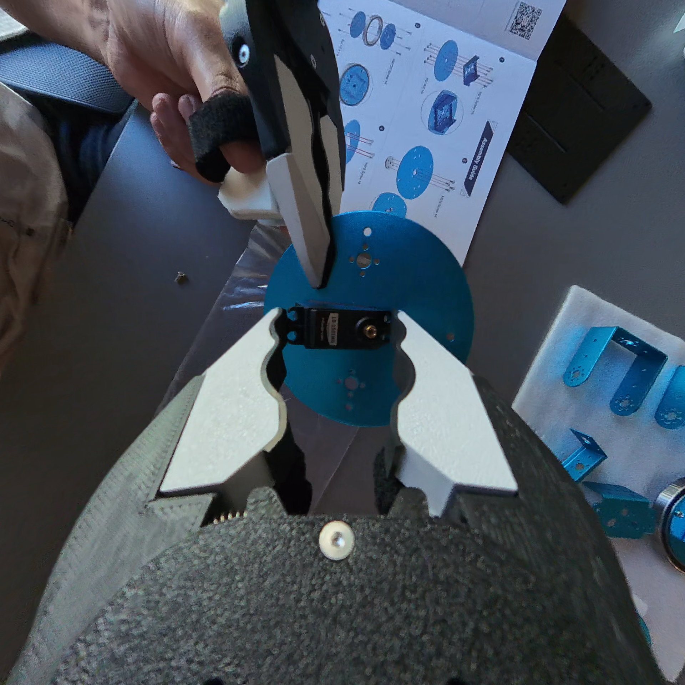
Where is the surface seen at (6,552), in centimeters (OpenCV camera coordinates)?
(-30.6, 19.1, 26.2)

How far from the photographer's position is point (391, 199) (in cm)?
27.2

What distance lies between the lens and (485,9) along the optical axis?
261 millimetres

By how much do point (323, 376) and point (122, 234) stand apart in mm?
241

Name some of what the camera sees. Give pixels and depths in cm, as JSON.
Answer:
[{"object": "open illustrated leaflet", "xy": [426, 111], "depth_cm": 27.0}, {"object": "small screw", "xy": [181, 277], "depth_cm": 26.4}, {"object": "black servo", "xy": [341, 328], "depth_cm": 13.5}, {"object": "grey table", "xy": [130, 333], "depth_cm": 26.4}, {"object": "white foam tray", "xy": [578, 315], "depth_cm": 27.8}, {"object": "disc", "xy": [415, 282], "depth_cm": 14.7}]

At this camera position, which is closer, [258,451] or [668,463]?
[258,451]

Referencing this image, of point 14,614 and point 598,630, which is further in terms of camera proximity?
point 14,614

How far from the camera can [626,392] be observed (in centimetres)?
27.1

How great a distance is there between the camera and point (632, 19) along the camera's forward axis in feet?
0.907

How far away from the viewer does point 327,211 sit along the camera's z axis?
162 millimetres

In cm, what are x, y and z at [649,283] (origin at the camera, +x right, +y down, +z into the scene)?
(30.5, -5.8, 28.5)

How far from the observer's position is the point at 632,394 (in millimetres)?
266

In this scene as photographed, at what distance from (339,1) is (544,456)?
15.48 inches

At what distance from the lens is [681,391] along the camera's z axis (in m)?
0.272

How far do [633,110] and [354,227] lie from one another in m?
0.344

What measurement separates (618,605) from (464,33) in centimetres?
40.2

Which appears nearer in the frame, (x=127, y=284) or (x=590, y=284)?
(x=127, y=284)

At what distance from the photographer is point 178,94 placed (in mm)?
173
